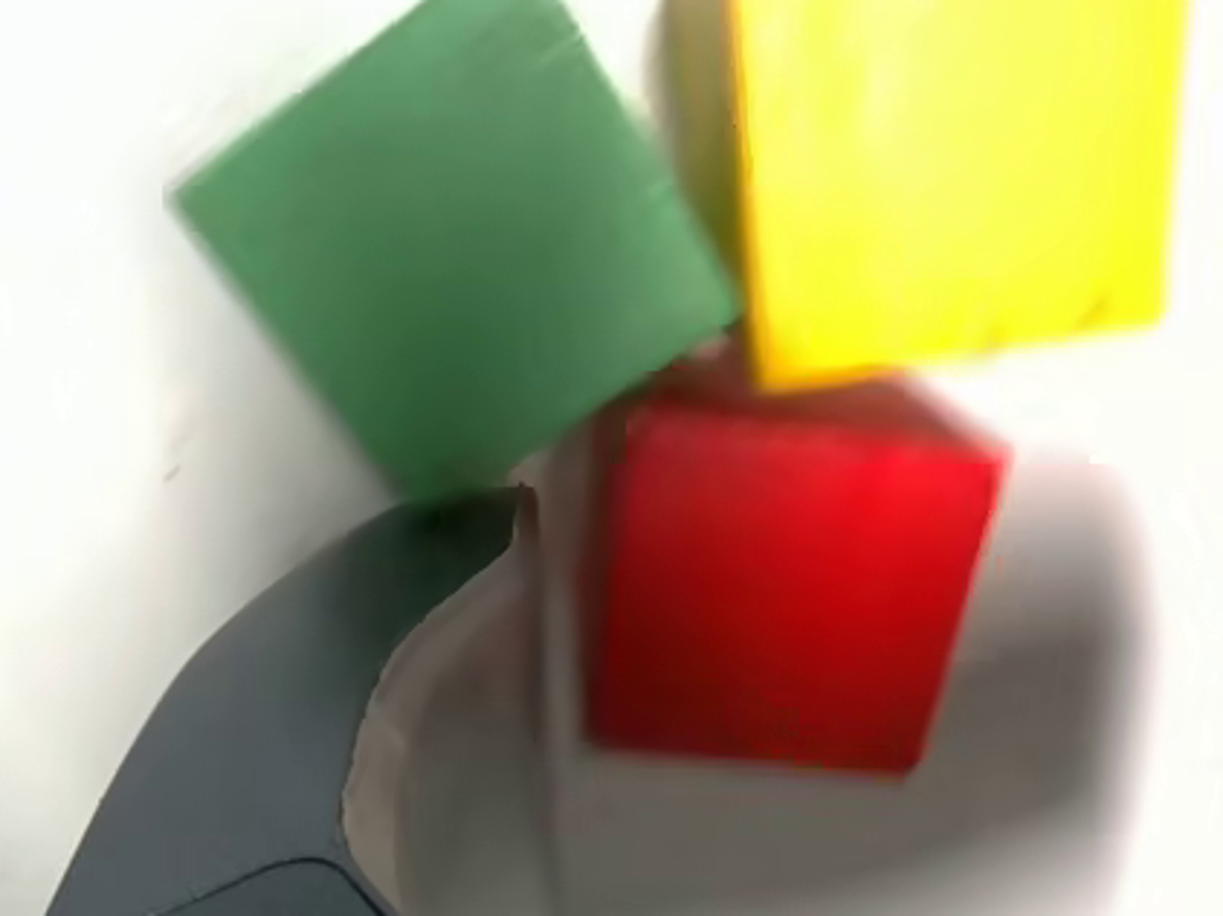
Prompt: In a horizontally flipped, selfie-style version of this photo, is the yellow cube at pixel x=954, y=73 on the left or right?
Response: left

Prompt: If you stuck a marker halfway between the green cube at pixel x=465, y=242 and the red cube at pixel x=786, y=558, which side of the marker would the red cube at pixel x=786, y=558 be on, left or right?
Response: right

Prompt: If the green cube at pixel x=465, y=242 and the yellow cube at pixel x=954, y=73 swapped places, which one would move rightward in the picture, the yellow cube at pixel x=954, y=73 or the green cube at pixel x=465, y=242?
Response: the green cube

